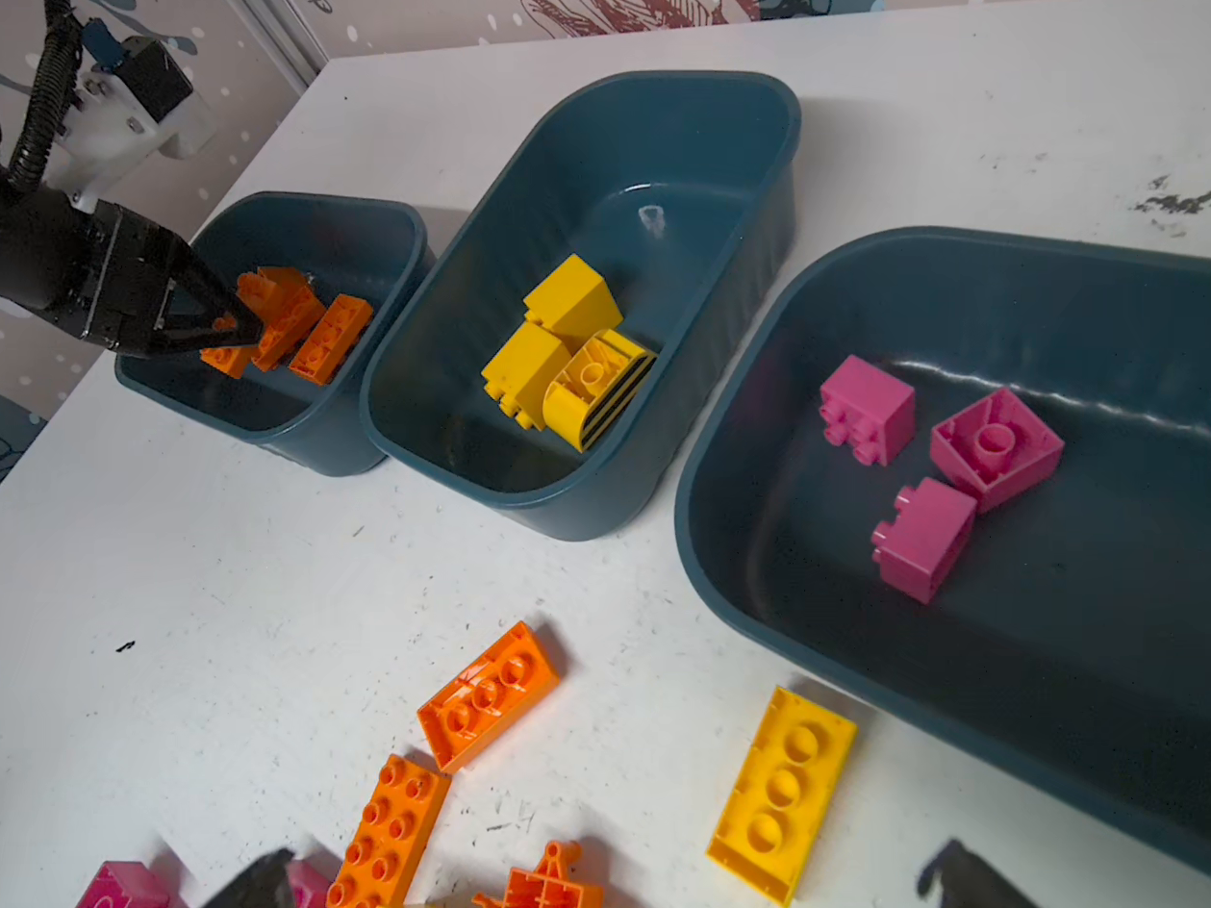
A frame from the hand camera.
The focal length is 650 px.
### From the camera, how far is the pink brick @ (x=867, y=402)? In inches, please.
10 in, roughly.

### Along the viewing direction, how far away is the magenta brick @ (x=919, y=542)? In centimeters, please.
Estimated at 23 cm.

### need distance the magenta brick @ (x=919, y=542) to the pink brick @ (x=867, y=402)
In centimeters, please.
6 cm

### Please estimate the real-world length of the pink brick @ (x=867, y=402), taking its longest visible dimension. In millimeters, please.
Approximately 42 mm.

